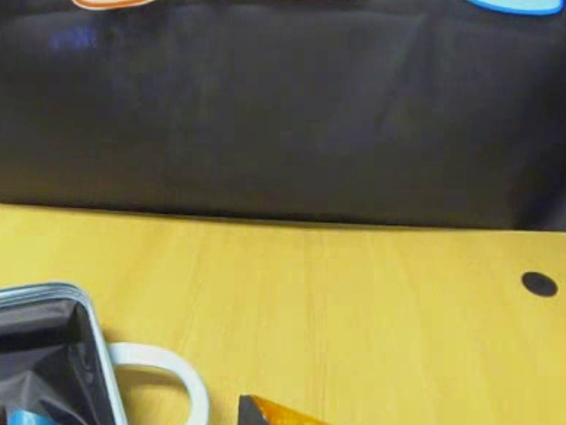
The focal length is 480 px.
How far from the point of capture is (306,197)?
0.651m

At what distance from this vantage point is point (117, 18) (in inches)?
20.71

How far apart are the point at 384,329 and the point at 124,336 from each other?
274 mm

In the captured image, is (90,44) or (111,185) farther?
(111,185)

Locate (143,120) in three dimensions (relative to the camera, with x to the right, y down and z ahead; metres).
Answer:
(-0.182, -0.142, 0.594)

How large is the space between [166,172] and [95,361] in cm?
35.8

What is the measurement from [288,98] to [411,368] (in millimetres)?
388

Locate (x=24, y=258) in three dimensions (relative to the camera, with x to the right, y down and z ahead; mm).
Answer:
(-337, 71, 542)

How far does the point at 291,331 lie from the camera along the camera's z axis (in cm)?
47.1

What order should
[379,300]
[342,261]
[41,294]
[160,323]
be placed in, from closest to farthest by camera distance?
1. [41,294]
2. [160,323]
3. [379,300]
4. [342,261]

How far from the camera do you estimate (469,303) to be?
0.522 m

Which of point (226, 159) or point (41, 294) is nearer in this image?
point (41, 294)

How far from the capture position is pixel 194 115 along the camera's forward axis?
0.595 m

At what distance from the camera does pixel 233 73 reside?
57.1cm

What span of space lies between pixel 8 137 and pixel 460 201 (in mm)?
679

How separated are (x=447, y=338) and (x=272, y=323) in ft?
0.637

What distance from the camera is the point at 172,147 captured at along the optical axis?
0.614 metres

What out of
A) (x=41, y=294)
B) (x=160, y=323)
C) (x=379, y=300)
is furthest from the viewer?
(x=379, y=300)

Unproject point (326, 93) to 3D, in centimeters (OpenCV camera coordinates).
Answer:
(6.4, -16.9, 58.7)

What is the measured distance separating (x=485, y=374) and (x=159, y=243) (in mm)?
443

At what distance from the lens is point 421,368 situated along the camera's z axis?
0.427m

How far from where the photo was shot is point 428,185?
0.646 m

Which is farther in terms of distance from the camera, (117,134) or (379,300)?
(117,134)
